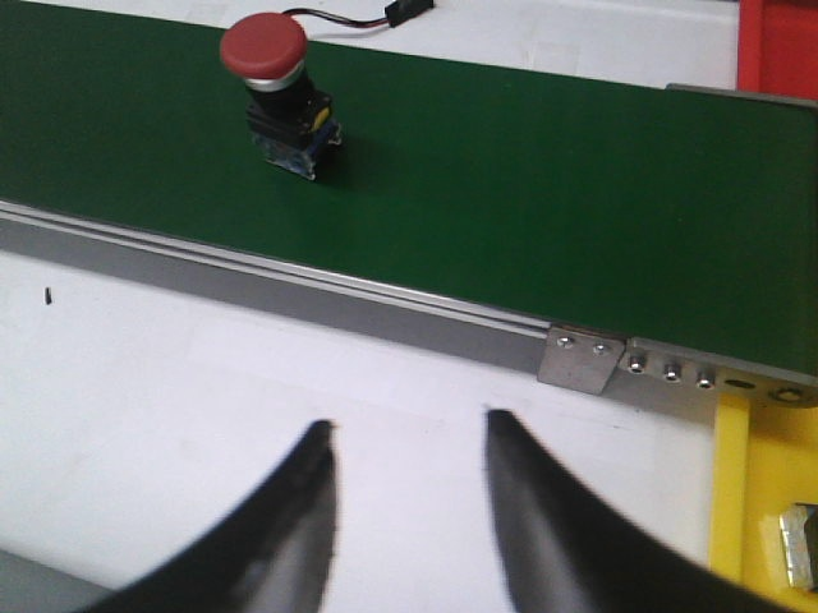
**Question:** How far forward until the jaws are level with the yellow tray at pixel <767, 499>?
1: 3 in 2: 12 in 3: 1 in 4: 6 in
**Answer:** 4: 6 in

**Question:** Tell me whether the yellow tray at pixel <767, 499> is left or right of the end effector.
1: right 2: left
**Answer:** 1: right

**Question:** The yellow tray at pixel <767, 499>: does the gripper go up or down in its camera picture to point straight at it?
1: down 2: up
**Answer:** 1: down

